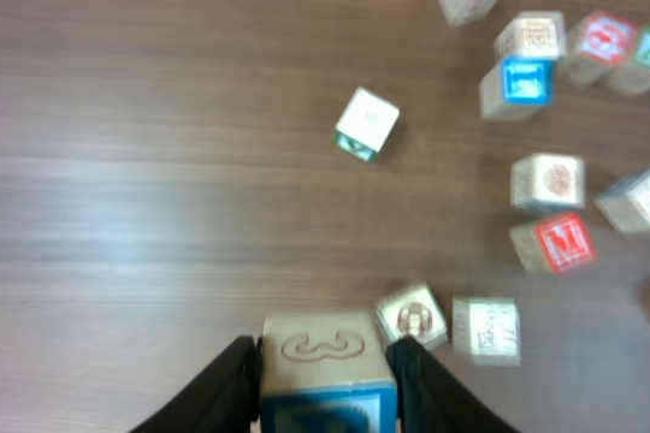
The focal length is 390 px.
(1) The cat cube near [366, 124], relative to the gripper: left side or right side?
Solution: Easy: right.
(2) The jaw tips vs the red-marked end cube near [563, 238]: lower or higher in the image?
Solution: In the image, the jaw tips appear lower than the red-marked end cube near [563, 238].
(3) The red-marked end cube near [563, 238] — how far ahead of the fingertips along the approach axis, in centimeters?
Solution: 14.1 centimeters forward.
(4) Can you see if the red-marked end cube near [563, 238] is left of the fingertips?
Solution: No.
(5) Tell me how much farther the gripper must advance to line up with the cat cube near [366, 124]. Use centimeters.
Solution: Still 17.4 centimeters.
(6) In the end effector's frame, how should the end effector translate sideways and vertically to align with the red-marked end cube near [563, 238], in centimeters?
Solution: It's 14.6 centimeters right and 4.6 centimeters down in the gripper's frame.
